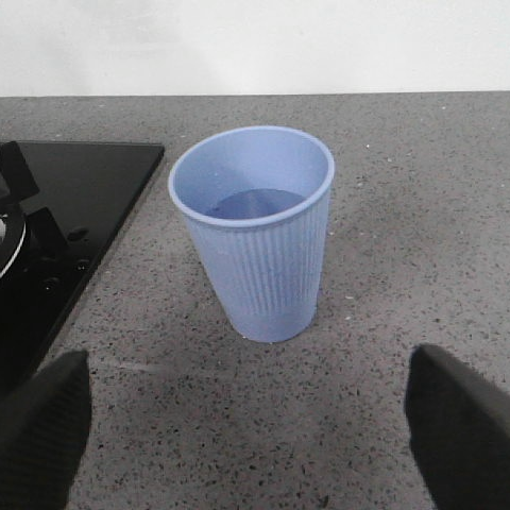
the light blue ribbed cup overall length - 11.6 centimeters
the light blue ribbed cup grasp width - 7.1 centimeters
proximity winner the light blue ribbed cup vs the grey speckled counter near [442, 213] - the light blue ribbed cup
